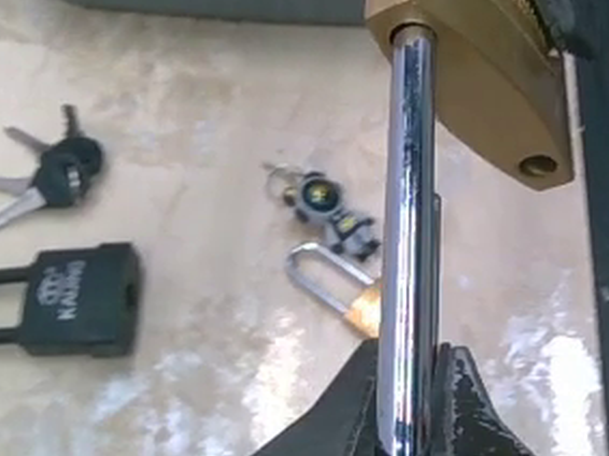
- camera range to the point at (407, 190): 12 centimetres
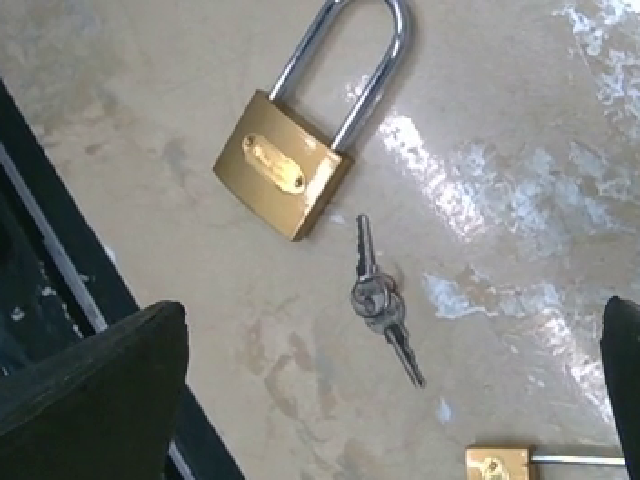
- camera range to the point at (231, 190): 33 centimetres
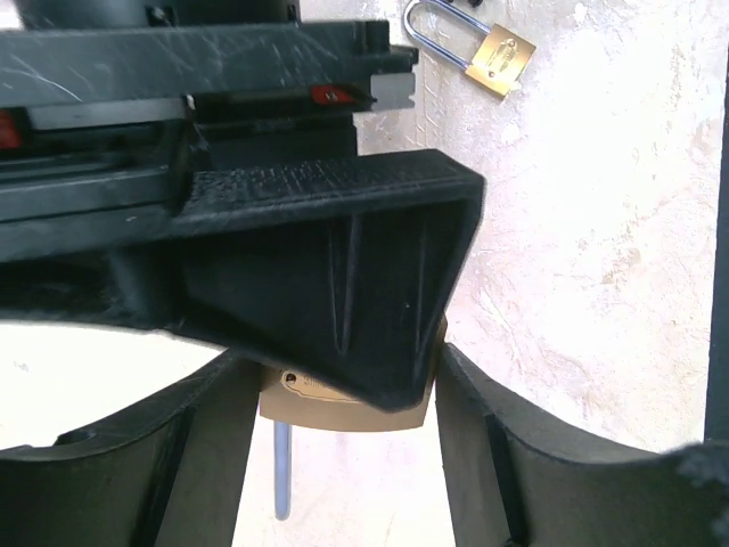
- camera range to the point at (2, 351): 34 centimetres
